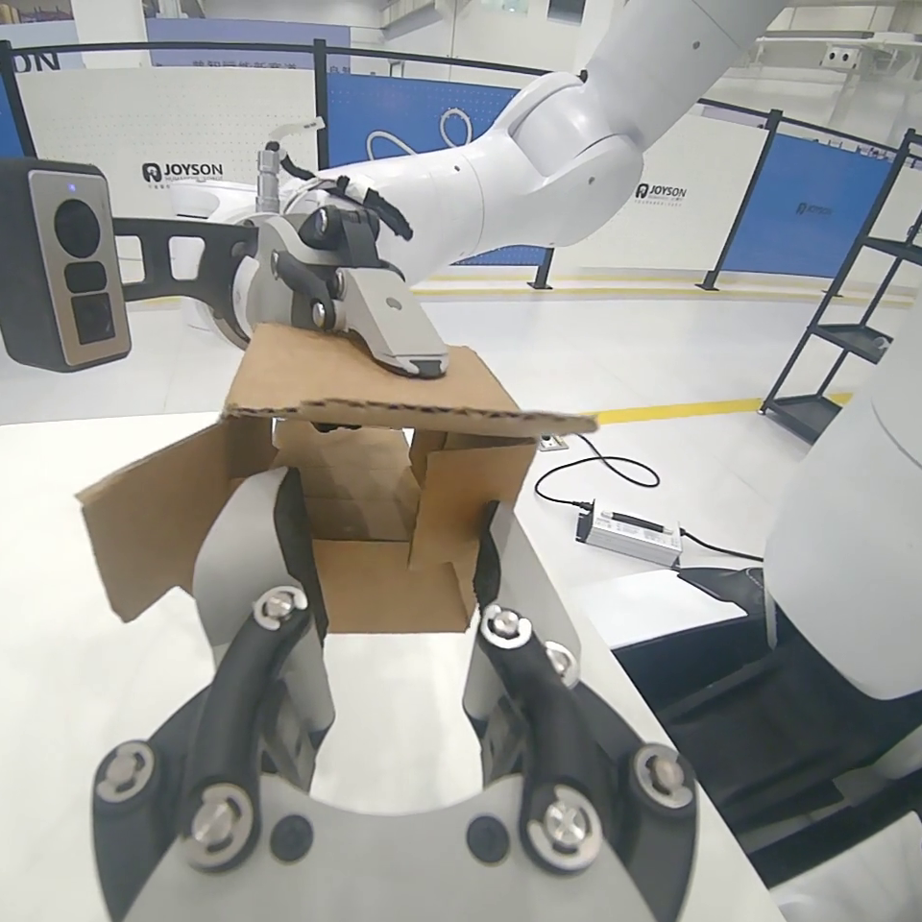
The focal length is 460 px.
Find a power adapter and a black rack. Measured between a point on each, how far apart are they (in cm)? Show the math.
Power adapter: at (610, 529), depth ≈ 129.3 cm
Black rack: at (806, 413), depth ≈ 198.7 cm
Offset across the image ≈ 134.5 cm
Depth offset = 198.7 − 129.3 = 69.4 cm
Straight-line distance = √(offset across the image² + depth offset²) = √(134.5² + 69.4²) = 151.3 cm
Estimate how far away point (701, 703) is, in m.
0.66
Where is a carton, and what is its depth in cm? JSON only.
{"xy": [422, 501], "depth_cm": 12.5}
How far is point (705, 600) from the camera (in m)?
0.74
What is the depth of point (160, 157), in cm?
226.2
